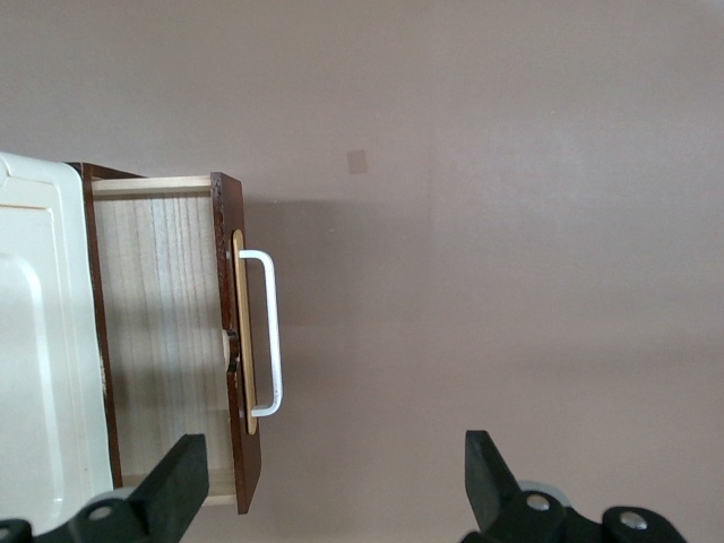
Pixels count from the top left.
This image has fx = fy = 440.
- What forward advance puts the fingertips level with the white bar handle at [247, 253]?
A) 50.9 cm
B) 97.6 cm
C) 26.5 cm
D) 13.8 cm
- C
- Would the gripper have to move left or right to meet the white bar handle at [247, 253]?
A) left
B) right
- A
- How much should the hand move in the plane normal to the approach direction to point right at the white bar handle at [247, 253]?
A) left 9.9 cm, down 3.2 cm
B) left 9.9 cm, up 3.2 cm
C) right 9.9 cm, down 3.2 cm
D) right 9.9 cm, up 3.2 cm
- B
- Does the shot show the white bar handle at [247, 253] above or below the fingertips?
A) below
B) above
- B
